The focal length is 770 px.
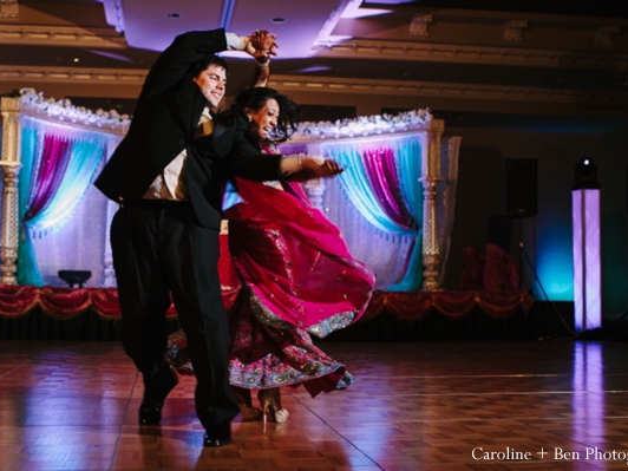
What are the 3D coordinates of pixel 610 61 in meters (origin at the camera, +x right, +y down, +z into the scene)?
(3.64, -2.13, 9.34)

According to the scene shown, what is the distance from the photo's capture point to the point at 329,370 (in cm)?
279

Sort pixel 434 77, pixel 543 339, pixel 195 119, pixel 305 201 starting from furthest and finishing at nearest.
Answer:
pixel 434 77 → pixel 543 339 → pixel 305 201 → pixel 195 119

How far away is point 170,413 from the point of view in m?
2.92

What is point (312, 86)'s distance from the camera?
32.6 feet

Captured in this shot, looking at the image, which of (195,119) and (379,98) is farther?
(379,98)

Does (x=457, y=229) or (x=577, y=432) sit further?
(x=457, y=229)

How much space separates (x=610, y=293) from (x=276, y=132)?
357 inches

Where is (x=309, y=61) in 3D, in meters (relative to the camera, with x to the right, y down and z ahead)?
(-0.05, -2.08, 9.18)

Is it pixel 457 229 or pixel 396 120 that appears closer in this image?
pixel 396 120

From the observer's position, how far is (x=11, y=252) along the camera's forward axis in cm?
806

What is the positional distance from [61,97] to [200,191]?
26.1ft

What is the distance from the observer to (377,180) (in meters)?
9.26

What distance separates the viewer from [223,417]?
2266mm

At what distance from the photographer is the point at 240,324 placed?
285 centimetres

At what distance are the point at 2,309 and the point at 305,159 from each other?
19.8 ft

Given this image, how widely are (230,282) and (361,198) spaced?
270cm

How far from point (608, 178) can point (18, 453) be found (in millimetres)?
10382

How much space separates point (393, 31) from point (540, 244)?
3952mm

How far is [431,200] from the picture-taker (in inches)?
347

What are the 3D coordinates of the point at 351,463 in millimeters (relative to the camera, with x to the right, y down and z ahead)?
(99, 605, 2036)

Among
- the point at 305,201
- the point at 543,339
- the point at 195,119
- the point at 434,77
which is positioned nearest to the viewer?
the point at 195,119

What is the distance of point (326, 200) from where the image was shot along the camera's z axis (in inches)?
375
